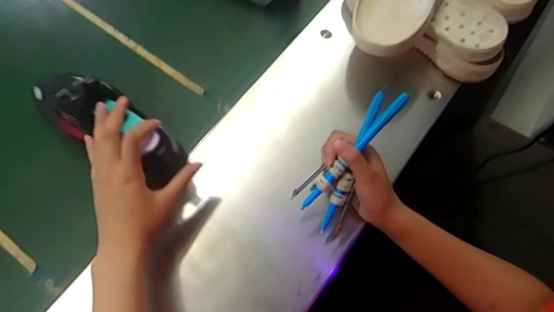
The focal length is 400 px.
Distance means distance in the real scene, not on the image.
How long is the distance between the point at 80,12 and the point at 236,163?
363 millimetres

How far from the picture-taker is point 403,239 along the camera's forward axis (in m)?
0.466

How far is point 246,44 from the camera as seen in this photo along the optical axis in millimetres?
608

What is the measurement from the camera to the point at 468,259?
0.464 meters

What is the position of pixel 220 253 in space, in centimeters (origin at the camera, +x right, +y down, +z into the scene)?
(-6.6, 11.5, 47.1)

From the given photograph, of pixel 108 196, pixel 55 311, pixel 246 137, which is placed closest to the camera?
pixel 108 196

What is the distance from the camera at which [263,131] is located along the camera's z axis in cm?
57.1

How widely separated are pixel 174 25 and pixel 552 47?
0.640 m

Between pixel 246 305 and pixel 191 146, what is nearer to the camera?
pixel 246 305

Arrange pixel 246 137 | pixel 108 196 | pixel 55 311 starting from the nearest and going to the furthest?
pixel 108 196 → pixel 55 311 → pixel 246 137

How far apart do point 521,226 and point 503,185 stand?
0.364 ft

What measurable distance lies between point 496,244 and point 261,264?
1.855ft

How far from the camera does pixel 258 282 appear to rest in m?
0.462

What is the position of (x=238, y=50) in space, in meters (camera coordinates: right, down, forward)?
(-0.057, -0.159, 0.605)

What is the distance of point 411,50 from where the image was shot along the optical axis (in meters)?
0.596

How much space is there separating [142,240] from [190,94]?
257mm

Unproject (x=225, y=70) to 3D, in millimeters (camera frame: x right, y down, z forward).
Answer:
(-77, -126, 594)

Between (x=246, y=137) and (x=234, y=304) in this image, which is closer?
(x=234, y=304)

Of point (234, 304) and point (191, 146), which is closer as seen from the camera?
point (234, 304)

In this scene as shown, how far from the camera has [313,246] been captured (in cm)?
49.4

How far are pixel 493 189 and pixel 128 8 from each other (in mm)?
691

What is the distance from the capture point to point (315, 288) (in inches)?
18.29

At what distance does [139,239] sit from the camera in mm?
406
